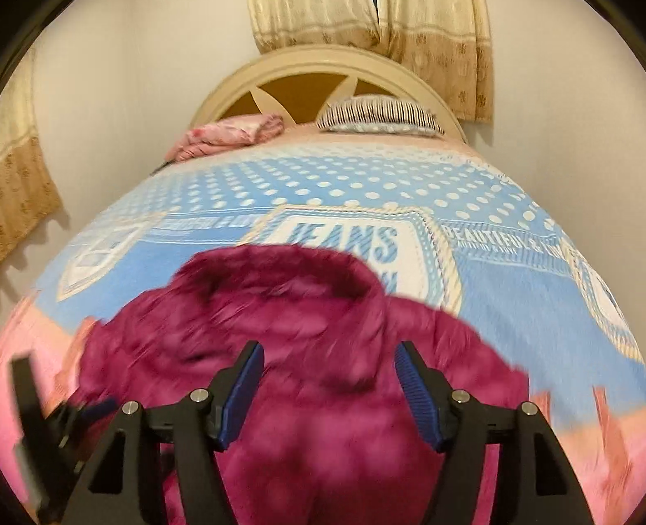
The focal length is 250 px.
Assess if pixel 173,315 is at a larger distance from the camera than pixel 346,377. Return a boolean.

true

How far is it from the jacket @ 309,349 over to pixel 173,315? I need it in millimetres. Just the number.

143

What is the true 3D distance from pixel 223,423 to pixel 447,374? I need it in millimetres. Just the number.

185

